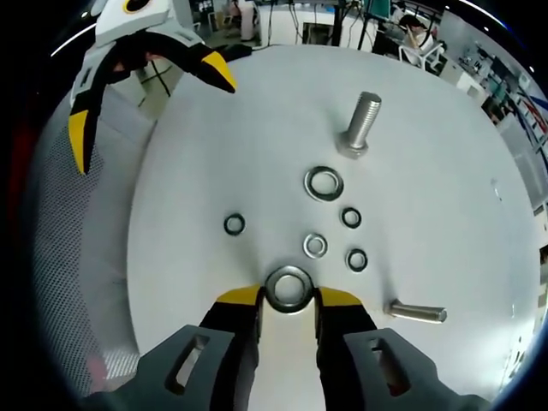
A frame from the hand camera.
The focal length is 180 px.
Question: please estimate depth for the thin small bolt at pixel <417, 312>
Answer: 7.6cm.

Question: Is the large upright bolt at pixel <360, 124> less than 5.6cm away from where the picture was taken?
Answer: No.

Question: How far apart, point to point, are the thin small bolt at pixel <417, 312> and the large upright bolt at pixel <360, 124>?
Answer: 14.7cm.

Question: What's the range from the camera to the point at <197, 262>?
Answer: 12.9cm.

